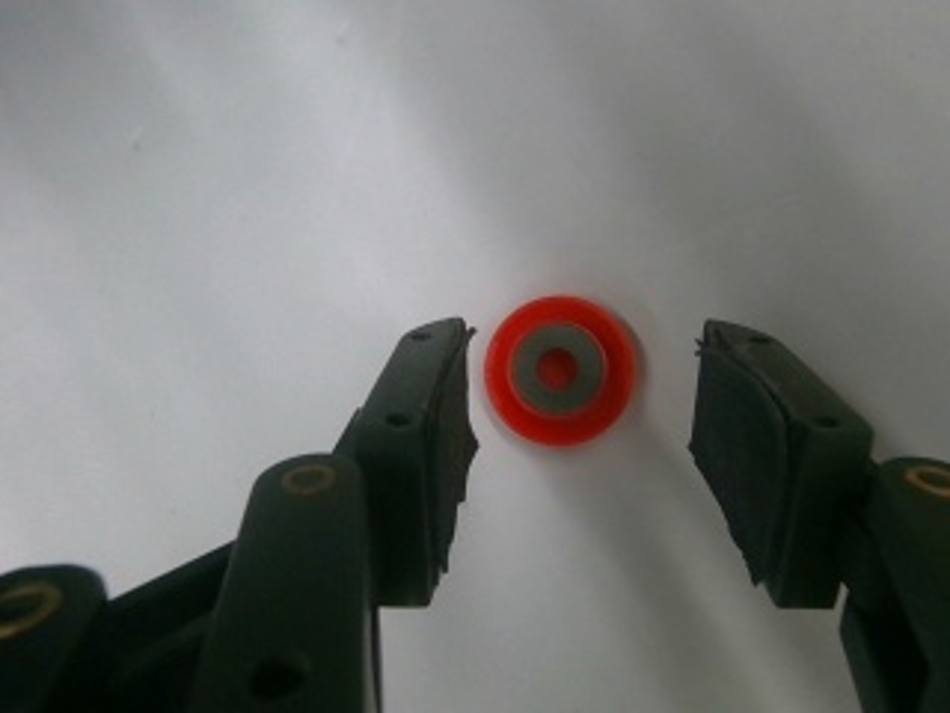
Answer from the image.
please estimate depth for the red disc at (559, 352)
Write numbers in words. Thirteen centimetres.
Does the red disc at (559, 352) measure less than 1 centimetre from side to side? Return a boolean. False
